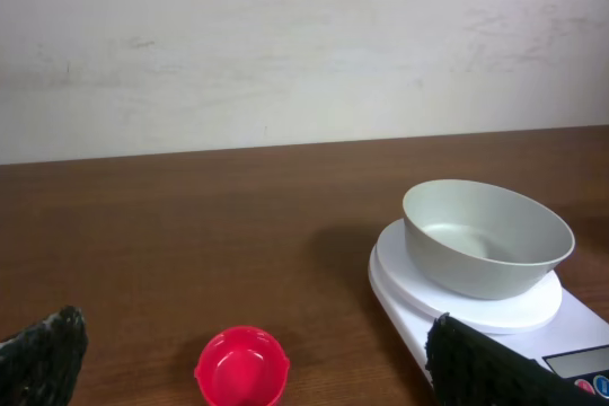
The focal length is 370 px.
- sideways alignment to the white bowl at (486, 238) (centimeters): 20 right
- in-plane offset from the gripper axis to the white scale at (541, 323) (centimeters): 20 right, then 12 down
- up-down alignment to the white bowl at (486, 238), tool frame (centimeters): 10 down
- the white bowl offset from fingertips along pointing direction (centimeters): 21
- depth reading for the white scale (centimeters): 26
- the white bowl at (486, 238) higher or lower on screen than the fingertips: higher
